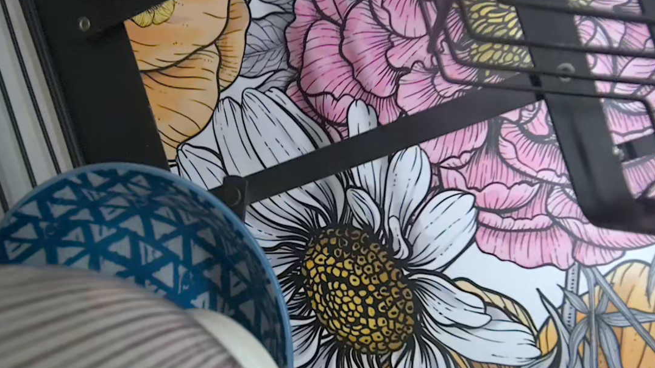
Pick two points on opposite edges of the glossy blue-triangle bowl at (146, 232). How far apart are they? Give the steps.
True span ≈ 9.4 cm
Edges: (24, 197), (284, 302)
Span in pixels = sqrt((284 - 24)^2 + (302 - 197)^2) = 280 px
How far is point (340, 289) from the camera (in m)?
0.326
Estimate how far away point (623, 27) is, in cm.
27.8
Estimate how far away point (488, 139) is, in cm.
29.7
